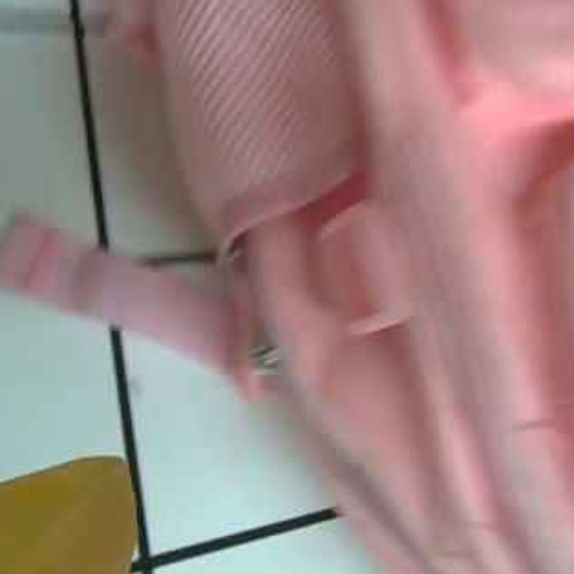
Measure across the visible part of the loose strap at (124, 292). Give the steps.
Physical span ≈ 9.3 cm
Edge pixels: (0, 237), (245, 346)
Span in the image = √((245 − 0)² + (346 − 237)²) = 268 px
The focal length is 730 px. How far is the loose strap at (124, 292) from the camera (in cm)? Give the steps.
Depth = focal length × physical span / span in the image = 730 × 9.3 / 268 = 25.3 cm
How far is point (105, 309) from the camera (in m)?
0.252
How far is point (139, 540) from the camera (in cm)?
23.2
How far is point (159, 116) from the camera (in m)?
0.286
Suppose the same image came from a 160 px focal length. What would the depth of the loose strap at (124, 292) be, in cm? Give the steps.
Depth = focal length × physical span / span in the image = 160 × 9.3 / 268 = 5.6 cm
